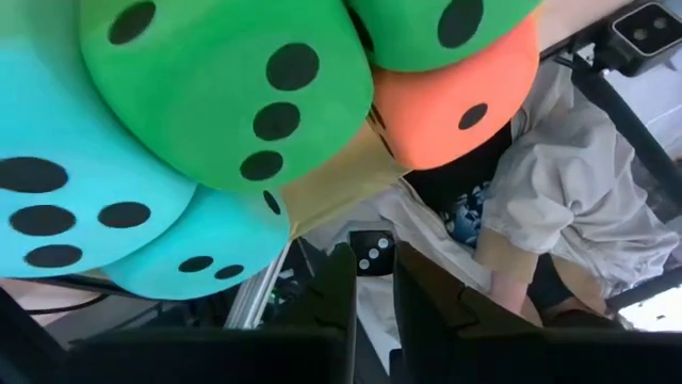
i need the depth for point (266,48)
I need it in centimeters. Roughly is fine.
10 cm
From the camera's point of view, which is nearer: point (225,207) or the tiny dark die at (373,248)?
the tiny dark die at (373,248)
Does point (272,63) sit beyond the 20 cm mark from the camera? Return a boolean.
false
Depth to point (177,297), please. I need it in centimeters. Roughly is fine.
20 cm
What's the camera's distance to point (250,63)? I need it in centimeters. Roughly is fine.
10 cm
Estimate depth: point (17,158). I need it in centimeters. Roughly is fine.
10 cm
